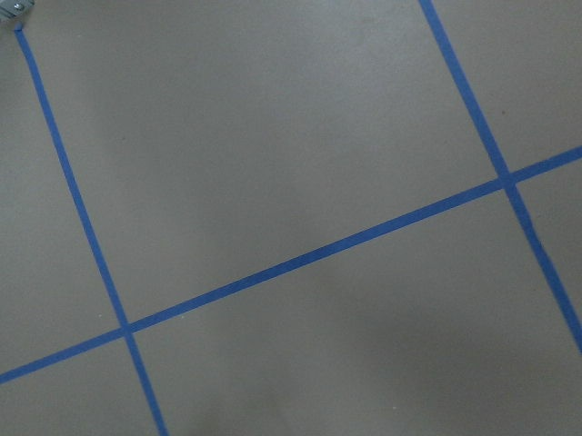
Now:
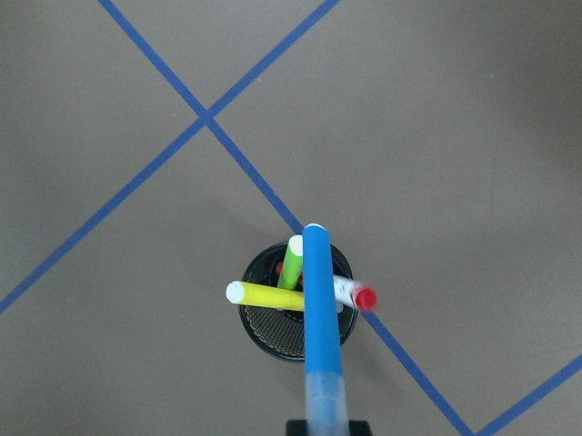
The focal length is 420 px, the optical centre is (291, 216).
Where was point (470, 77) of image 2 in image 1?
[371, 399]
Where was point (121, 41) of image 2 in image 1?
[76, 228]
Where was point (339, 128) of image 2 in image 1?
[237, 393]
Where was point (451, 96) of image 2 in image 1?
[348, 409]
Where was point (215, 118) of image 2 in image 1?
[133, 334]
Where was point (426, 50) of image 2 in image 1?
[339, 355]
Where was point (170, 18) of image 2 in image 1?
[123, 226]
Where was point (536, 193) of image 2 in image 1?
out of view
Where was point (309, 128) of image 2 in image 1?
[211, 381]
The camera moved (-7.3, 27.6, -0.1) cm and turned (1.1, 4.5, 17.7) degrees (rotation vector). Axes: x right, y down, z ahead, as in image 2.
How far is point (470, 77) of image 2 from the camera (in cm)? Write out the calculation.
Same point in image 1: (371, 399)
Lens distortion: small
Without the rotation = (371, 399) rotated by (-1.1, -4.5, -17.7) degrees = (391, 378)
Shift in y = 378 − 77 = 301 px
Pixels from centre = 378 − 216 = 162 px
Depth = (focal length × move down − pixels from centre × move ahead) ÷ shift = (420 × 27.6 − 162 × (-0.1)) ÷ 301 = (11592 − (-16.2)) ÷ 301 = 11608.2 ÷ 301 = 38.6 cm
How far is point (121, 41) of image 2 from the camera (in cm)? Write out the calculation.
Same point in image 1: (76, 228)
Lens distortion: small
Without the rotation = (76, 228) rotated by (-1.1, -4.5, -17.7) degrees = (49, 310)
Shift in y = 310 − 41 = 269 px
Pixels from centre = 310 − 216 = 94 px
Depth = (focal length × move down − pixels from centre × move ahead) ÷ shift = (420 × 27.6 − 94 × (-0.1)) ÷ 269 = (11592 − (-9.4)) ÷ 269 = 11601.4 ÷ 269 = 43.1 cm
